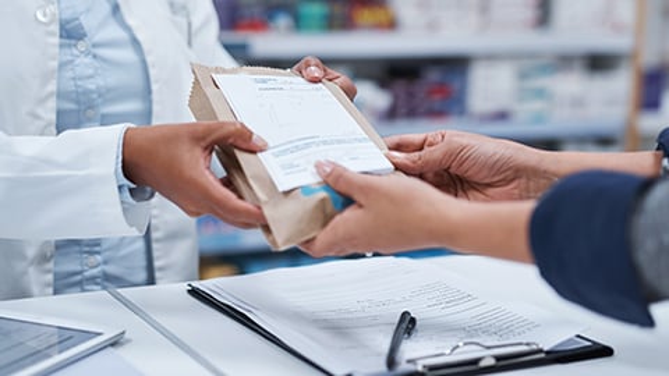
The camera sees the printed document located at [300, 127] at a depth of 1.45 metres.
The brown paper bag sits 1.39 metres from the camera.
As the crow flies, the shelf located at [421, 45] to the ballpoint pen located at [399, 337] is 1.79 metres.
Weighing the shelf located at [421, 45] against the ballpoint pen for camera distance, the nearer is the ballpoint pen.
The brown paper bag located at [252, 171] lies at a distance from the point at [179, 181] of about 0.08 metres.
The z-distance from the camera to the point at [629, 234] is 1.18 metres.
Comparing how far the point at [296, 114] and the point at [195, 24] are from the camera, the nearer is the point at [296, 114].
